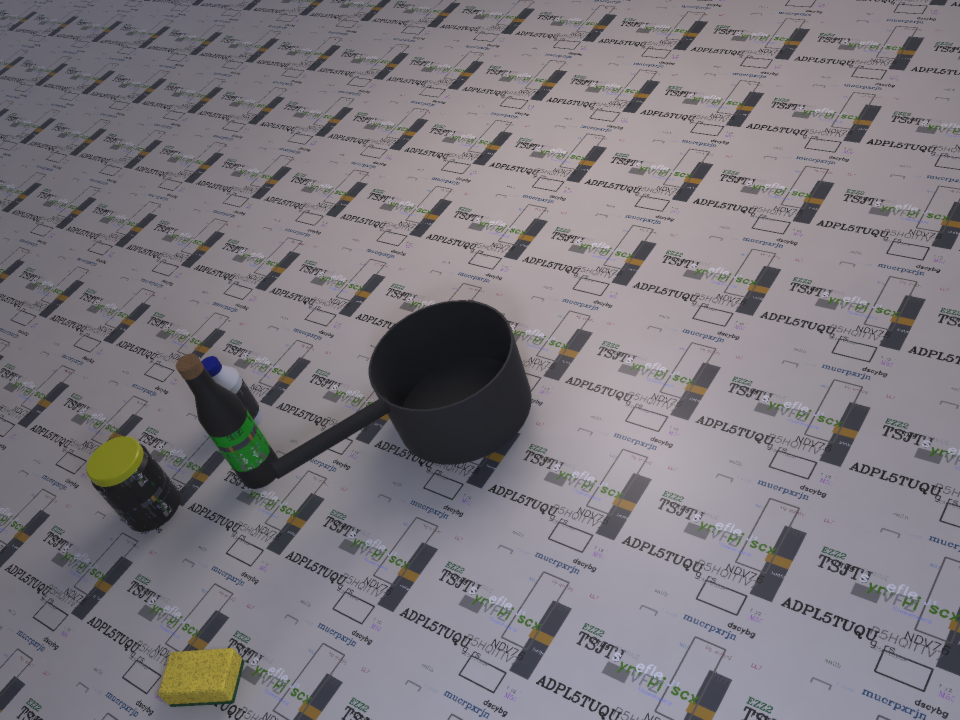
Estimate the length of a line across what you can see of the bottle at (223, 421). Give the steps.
Actual span ≈ 5.7 cm
Edges: (207, 432), (244, 408)
Span in the image = √((244 - 207)² + (432 - 408)²) = 44 px
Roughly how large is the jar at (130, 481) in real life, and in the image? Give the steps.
Actual span ≈ 13.8 cm
Edges: (102, 445), (164, 523)
Span in the image = √((164 - 102)² + (523 - 445)²) = 100 px
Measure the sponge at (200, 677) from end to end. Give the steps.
Actual span ≈ 9.3 cm
Edges: (162, 679), (240, 675)
Span in the image = √((240 - 162)² + (679 - 675)²) = 78 px
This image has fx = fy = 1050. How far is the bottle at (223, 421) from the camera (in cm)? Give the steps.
Depth = focal length × actual span / span in the image = 1050 × 5.7 / 44 = 136.0 cm
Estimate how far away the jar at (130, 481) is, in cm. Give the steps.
Depth = focal length × actual span / span in the image = 1050 × 13.8 / 100 = 144.9 cm
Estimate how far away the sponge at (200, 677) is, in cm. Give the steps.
Depth = focal length × actual span / span in the image = 1050 × 9.3 / 78 = 125.2 cm
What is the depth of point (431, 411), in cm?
132.3
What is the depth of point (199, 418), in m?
1.38
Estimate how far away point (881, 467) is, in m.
1.22
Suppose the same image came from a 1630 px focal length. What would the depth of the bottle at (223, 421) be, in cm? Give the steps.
Depth = focal length × actual span / span in the image = 1630 × 5.7 / 44 = 211.2 cm
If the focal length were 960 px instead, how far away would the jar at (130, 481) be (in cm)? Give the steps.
Depth = focal length × actual span / span in the image = 960 × 13.8 / 100 = 132.5 cm
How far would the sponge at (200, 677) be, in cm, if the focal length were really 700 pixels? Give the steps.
Depth = focal length × actual span / span in the image = 700 × 9.3 / 78 = 83.5 cm
